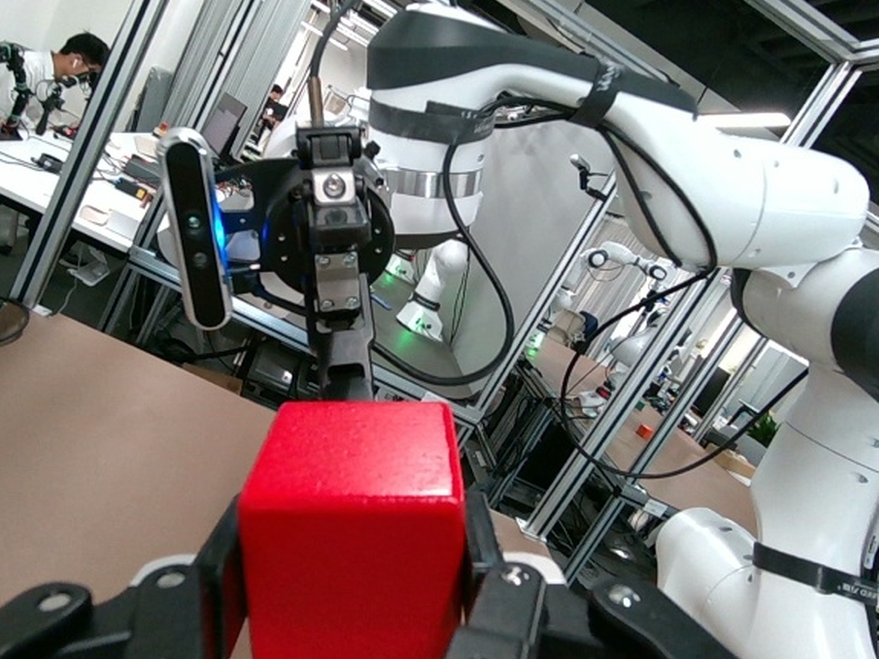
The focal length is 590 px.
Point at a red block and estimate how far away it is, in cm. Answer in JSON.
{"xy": [353, 496], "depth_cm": 12.5}
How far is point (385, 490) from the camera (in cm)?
12.7
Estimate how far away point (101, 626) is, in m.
0.108
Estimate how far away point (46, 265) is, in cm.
101.0
